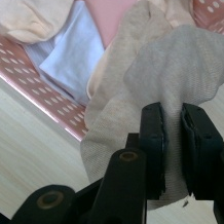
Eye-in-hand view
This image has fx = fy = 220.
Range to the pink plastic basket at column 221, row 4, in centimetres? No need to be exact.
22 centimetres
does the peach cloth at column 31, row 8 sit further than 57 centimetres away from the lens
No
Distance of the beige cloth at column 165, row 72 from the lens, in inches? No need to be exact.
5 inches
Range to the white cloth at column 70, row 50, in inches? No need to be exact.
10 inches
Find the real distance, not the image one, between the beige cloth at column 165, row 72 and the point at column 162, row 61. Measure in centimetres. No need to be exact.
1 centimetre
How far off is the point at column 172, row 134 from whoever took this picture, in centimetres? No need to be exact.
10 centimetres
